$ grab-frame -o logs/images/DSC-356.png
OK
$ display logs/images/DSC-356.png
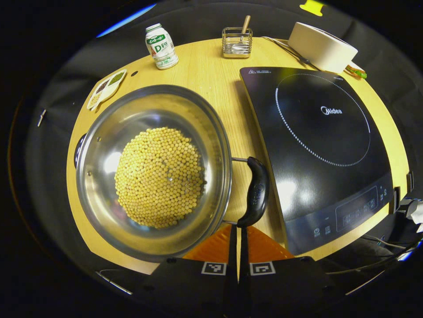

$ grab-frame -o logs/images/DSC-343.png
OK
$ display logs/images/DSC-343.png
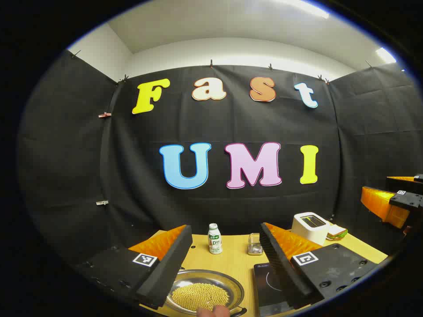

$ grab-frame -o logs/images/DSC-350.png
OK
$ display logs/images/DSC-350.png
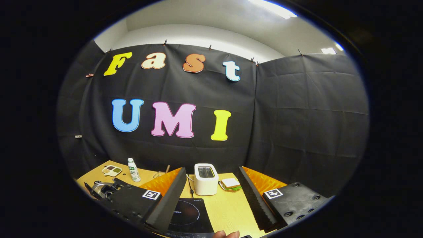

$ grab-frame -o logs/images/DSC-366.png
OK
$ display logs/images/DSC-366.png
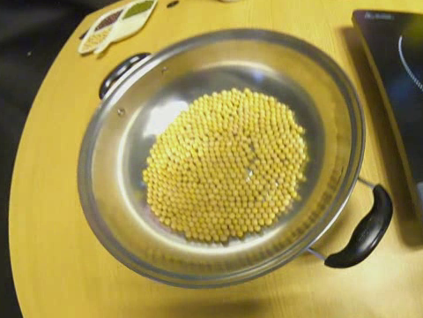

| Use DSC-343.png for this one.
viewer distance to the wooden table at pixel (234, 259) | 47.6 centimeters |
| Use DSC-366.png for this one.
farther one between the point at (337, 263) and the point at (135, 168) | the point at (135, 168) |
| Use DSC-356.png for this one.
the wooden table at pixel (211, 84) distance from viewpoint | 25.5 centimeters |
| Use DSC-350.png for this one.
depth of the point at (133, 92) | 70.2 centimeters |
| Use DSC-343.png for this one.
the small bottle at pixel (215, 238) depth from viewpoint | 53.2 centimeters |
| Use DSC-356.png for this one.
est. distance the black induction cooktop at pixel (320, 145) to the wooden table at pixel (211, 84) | 24.2 centimeters |
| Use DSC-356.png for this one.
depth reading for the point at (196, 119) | 18.4 centimeters |
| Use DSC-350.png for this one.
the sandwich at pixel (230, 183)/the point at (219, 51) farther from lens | the point at (219, 51) |
